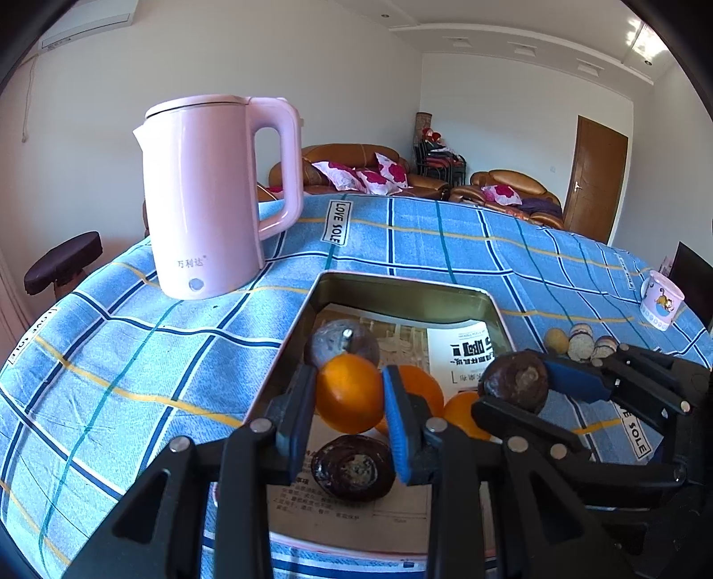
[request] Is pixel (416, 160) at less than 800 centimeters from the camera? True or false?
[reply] true
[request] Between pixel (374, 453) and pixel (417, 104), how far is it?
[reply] Looks like 494.3 centimeters.
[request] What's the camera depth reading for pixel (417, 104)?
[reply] The camera is 352.4 centimeters from pixel (417, 104).
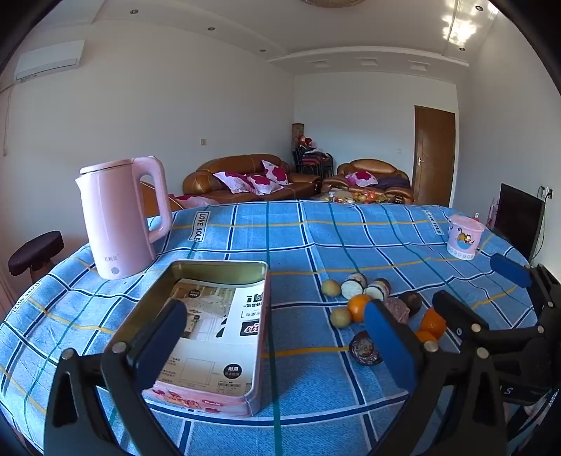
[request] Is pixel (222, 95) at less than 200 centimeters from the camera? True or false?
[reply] false
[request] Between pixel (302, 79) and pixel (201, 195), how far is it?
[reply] Looks like 375.8 centimeters.
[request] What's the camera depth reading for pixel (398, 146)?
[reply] The camera is 338.7 centimeters from pixel (398, 146).
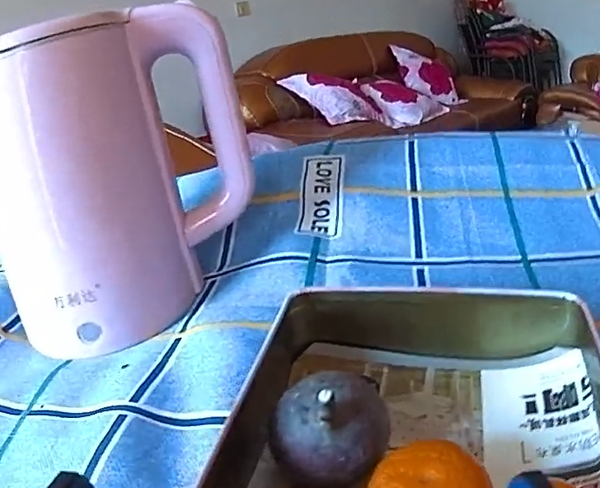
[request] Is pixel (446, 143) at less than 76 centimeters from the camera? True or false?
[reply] true
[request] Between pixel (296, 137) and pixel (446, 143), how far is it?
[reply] Looks like 168.2 centimeters.
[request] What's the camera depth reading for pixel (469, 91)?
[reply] The camera is 320.9 centimeters from pixel (469, 91).
